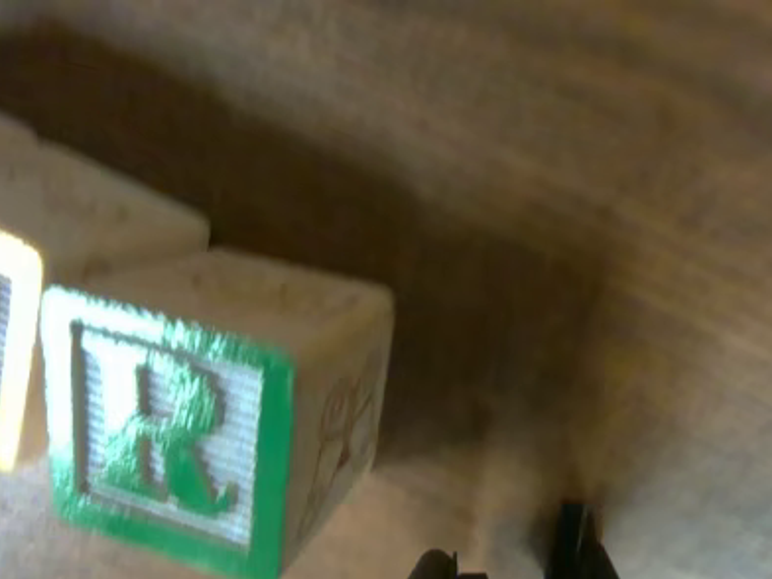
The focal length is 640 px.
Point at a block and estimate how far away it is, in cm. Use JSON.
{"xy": [217, 351], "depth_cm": 6.7}
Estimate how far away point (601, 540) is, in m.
0.096
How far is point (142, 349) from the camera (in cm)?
6.8
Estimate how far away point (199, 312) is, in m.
0.070
